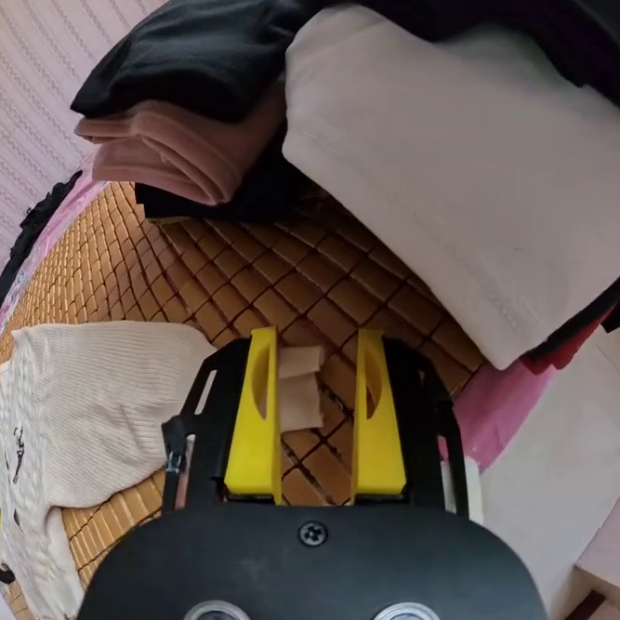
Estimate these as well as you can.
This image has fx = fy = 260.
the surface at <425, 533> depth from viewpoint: 4 cm
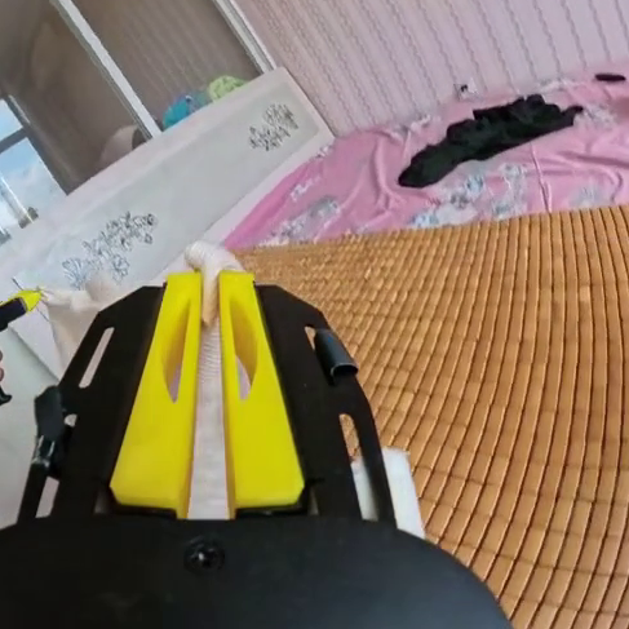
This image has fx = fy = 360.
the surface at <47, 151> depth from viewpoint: 117 cm
